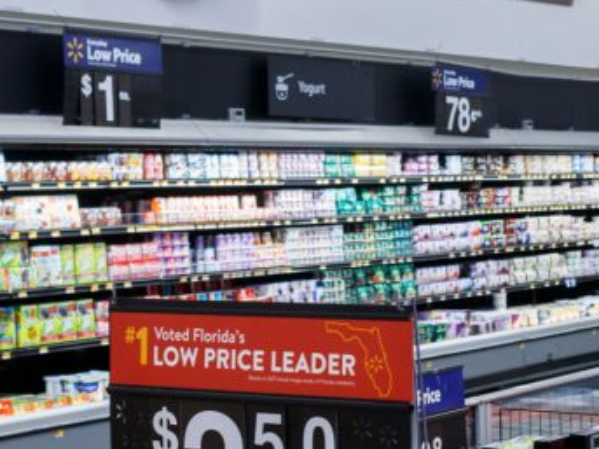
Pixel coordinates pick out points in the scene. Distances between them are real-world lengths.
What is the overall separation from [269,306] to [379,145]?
7.78 metres

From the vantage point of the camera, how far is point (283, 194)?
10005 millimetres

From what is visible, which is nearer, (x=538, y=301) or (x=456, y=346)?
(x=456, y=346)

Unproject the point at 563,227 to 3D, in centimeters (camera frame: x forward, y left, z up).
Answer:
(1288, -232, -3)

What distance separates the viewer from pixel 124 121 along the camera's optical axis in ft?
28.1

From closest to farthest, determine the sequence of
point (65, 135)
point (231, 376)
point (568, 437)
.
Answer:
point (231, 376)
point (568, 437)
point (65, 135)

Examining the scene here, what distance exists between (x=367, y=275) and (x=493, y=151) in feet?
6.84

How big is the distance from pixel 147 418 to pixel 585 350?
384 inches

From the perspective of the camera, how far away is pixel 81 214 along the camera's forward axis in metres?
8.56

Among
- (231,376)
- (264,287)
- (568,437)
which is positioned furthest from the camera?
(264,287)

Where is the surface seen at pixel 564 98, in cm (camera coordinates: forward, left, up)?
(1312, -237, 113)

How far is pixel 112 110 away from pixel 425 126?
3.54m

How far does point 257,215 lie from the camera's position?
31.8 ft

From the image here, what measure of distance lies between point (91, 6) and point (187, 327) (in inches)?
242

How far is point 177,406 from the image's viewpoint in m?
3.08

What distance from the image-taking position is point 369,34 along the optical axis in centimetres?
1118

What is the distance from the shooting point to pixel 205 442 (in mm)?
3031

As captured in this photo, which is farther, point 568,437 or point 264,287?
point 264,287

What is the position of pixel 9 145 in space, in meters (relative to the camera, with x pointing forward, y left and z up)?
(8.23, 1.59, 0.43)

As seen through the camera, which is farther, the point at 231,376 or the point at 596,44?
the point at 596,44

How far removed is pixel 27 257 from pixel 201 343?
541 cm

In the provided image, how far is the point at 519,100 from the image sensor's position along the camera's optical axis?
12.5 meters

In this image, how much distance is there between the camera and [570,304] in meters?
12.6
